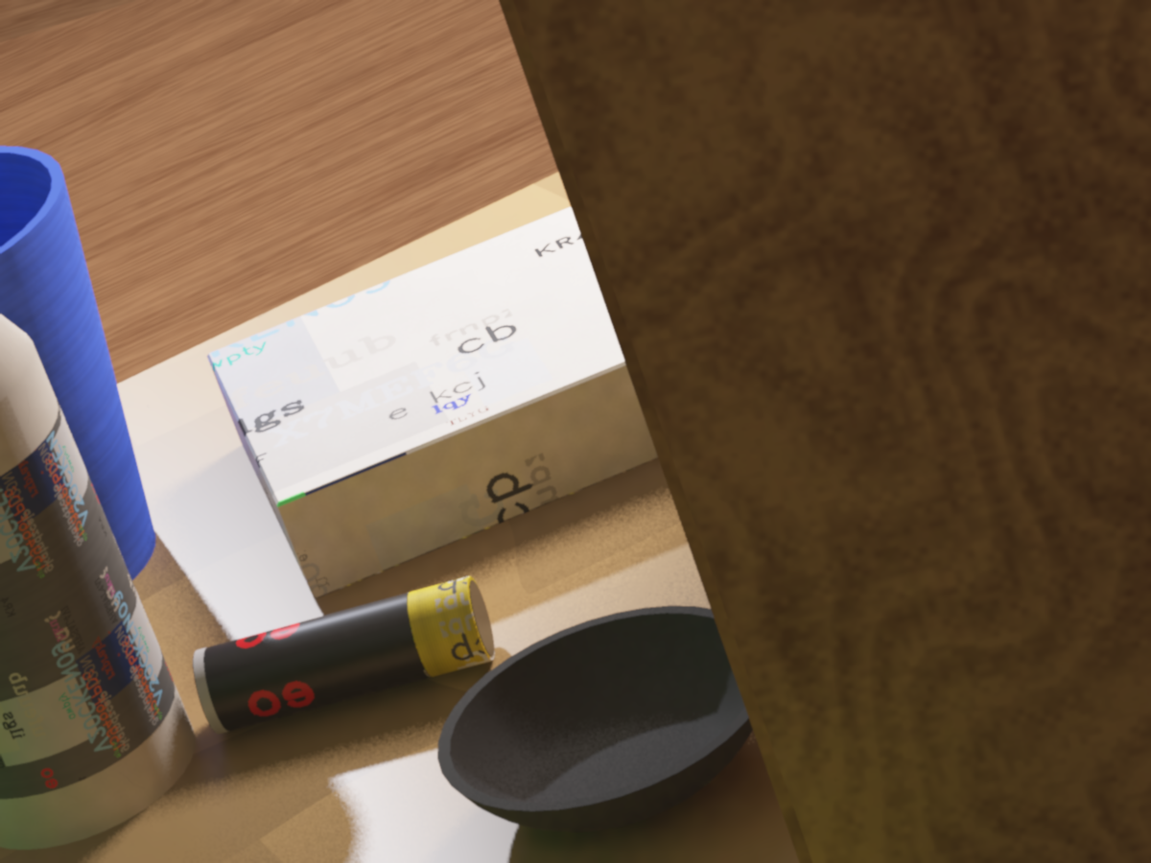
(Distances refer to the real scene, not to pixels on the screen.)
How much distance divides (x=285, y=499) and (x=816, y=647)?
31.3 cm

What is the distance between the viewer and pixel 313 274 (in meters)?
3.37

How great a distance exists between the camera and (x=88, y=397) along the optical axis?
119.4cm

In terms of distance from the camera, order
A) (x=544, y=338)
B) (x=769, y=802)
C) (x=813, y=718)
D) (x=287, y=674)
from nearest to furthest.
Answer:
(x=813, y=718), (x=769, y=802), (x=287, y=674), (x=544, y=338)

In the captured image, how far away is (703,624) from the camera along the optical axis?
1.07 meters

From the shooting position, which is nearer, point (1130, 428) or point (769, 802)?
point (1130, 428)

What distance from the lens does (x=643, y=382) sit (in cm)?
85.8

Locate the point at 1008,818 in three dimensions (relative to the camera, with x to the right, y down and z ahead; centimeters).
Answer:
(8.3, 7.4, 89.5)

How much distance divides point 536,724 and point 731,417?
23.7 centimetres

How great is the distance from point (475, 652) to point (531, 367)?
0.328ft

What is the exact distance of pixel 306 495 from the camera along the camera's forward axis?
1167 millimetres

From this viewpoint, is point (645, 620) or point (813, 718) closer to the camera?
point (813, 718)

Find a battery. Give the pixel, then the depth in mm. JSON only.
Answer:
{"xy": [343, 655], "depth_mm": 1118}

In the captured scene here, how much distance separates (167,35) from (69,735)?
280.2 cm

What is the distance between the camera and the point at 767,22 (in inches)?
32.15

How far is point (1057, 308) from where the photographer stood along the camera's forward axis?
84.2 centimetres

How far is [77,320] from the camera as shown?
46.72 inches

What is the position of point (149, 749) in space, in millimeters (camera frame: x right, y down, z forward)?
(-101, 76, 1114)
